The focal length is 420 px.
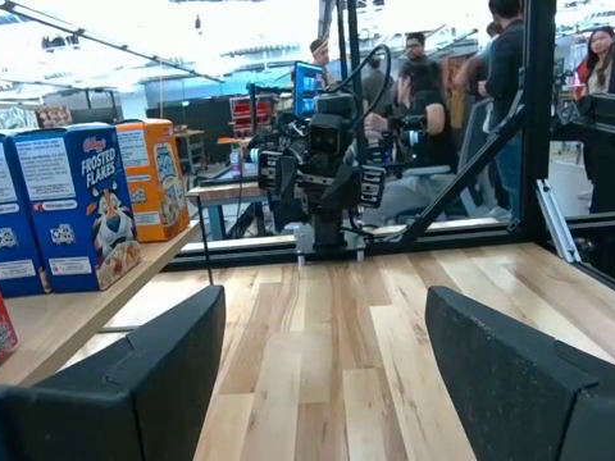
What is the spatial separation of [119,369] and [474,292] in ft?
1.93

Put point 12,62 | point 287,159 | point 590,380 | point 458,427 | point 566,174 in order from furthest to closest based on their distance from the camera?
point 12,62 > point 566,174 > point 287,159 > point 458,427 > point 590,380

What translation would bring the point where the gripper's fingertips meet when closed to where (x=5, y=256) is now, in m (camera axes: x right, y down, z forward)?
(-0.234, 0.000, 0.192)

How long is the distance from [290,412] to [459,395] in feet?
1.05

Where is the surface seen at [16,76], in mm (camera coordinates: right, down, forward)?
(-2825, -1496, 3897)

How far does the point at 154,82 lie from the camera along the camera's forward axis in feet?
13.32

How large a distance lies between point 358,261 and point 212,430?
43.9cm

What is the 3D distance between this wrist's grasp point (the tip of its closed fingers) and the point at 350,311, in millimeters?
464

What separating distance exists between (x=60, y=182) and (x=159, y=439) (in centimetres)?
27.7

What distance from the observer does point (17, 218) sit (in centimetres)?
29.4

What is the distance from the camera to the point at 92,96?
406.1 centimetres

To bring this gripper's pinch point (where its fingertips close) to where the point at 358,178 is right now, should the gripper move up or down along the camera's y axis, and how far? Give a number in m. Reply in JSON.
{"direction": "up", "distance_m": 0.091}

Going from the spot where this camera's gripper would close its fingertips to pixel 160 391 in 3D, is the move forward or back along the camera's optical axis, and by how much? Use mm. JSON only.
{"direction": "back", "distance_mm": 44}

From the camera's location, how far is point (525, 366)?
6.9 centimetres

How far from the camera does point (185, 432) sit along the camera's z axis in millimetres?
77

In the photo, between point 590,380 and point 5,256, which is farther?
point 5,256

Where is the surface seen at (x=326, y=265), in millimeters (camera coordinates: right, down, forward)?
(32, 63, 743)

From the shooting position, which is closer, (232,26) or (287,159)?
(287,159)

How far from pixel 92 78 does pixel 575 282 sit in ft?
14.76

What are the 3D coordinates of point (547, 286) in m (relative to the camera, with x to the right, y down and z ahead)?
(0.331, 0.077, 0.580)

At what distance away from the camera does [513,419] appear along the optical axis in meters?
0.07

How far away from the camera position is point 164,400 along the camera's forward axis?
6.8 centimetres

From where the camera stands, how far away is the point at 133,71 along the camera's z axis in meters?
4.01

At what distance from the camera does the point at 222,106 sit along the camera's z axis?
4.09m

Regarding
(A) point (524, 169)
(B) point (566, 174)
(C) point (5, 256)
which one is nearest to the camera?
(C) point (5, 256)

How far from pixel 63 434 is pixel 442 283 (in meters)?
0.62

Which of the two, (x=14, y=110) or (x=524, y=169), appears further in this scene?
(x=14, y=110)
